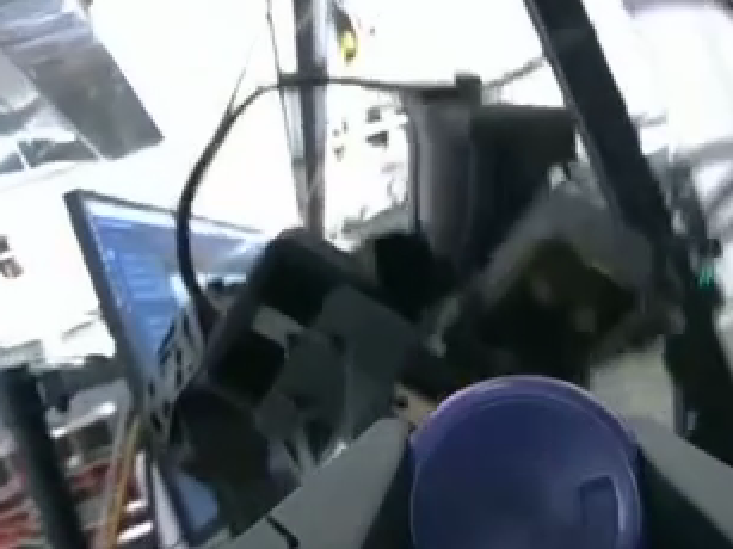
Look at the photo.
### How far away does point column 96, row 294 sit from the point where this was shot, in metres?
Looks like 0.885 m.

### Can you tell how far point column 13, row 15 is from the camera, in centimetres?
The depth is 291.9 cm.

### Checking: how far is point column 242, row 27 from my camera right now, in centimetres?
Around 358.6 cm.

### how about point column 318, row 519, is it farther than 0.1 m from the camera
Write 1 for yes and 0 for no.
0

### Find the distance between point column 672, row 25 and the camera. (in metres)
That's 3.813 m.

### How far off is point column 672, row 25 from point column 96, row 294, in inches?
It comes to 145.1 in.

